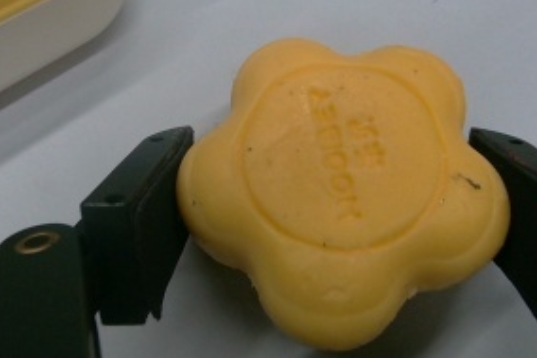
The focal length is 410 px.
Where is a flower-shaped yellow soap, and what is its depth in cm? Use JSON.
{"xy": [343, 197], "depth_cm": 6.4}
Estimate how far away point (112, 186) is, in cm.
6.8
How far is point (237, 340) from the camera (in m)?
0.094
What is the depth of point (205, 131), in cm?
11.8
